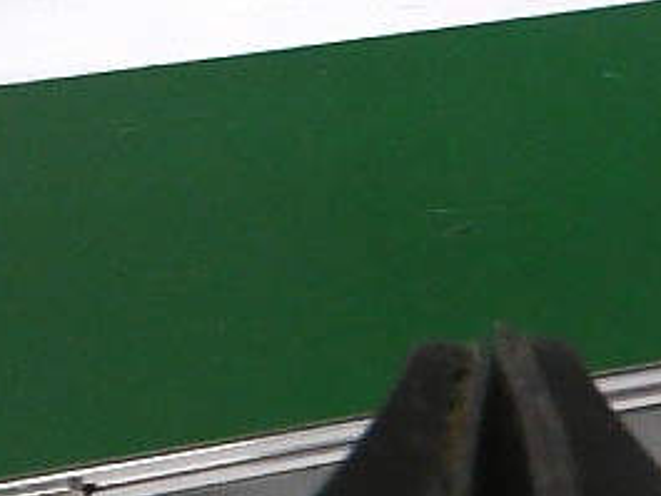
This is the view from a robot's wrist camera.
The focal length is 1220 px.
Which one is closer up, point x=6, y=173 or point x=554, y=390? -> Point x=554, y=390
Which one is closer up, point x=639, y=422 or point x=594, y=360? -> Point x=594, y=360
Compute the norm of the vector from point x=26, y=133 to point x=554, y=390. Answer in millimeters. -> 338mm
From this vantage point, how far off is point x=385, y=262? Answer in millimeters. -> 377mm
